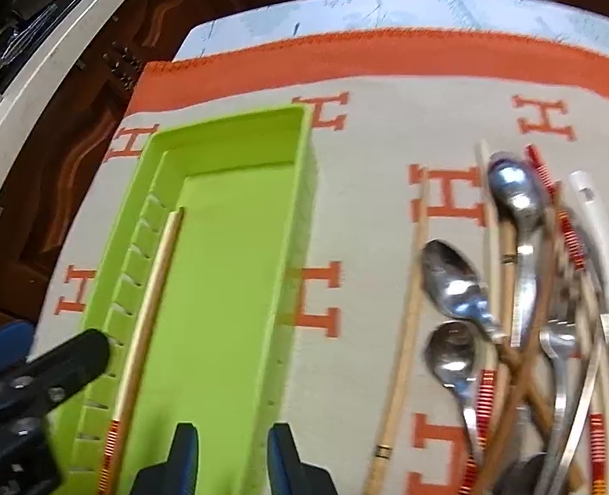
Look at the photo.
<question>Report the depth value at the surface at column 313, row 125. In inches, please. Use a full sentence.</question>
<answer>The camera is separated from the surface at column 313, row 125 by 11.1 inches.</answer>
<question>Report the depth value at the surface at column 26, row 160. In inches, please. Use a full sentence.</question>
<answer>The camera is separated from the surface at column 26, row 160 by 13.5 inches.</answer>
<question>Report the depth value at the surface at column 455, row 167. In inches, please. Use a full sentence.</question>
<answer>The camera is separated from the surface at column 455, row 167 by 9.2 inches.</answer>
